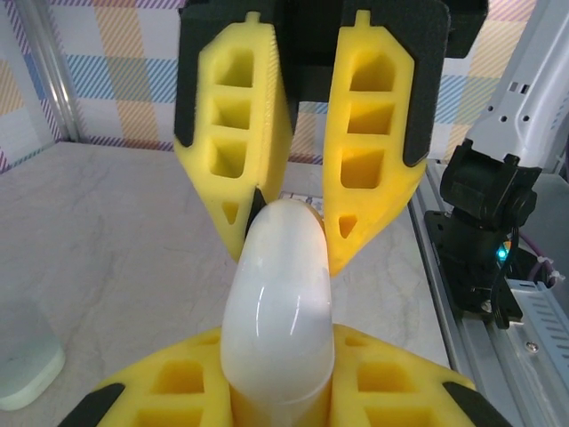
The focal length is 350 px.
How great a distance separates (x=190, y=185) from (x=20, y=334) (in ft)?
1.063

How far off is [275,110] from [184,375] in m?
0.068

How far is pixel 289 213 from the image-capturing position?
8.5 centimetres

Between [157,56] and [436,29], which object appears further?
[157,56]

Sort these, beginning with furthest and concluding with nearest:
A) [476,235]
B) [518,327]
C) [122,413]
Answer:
[476,235]
[518,327]
[122,413]

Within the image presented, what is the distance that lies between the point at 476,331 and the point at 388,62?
36.0 cm

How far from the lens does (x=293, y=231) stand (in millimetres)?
79

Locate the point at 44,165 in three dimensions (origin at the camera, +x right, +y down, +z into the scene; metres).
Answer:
(-0.445, -0.094, 0.654)

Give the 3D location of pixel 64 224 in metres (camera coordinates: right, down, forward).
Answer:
(-0.307, 0.014, 0.495)

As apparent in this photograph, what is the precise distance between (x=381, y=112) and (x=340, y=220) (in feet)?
0.095

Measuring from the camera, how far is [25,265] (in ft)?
1.385

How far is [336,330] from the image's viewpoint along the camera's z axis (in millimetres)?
81

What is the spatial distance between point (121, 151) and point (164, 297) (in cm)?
43.7

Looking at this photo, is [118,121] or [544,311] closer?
[544,311]

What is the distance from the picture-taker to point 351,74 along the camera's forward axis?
86 mm

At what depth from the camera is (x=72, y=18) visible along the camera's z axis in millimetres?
679

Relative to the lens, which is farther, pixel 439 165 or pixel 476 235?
pixel 439 165

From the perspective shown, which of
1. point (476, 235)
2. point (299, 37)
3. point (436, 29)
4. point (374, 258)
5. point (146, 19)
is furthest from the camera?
point (146, 19)

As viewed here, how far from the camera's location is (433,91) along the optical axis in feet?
0.268

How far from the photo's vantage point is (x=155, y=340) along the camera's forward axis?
0.340 meters

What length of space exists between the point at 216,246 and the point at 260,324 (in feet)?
1.340

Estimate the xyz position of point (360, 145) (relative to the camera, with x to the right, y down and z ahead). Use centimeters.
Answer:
(2.0, -1.7, 8.6)

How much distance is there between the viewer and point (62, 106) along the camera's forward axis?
2.489 ft
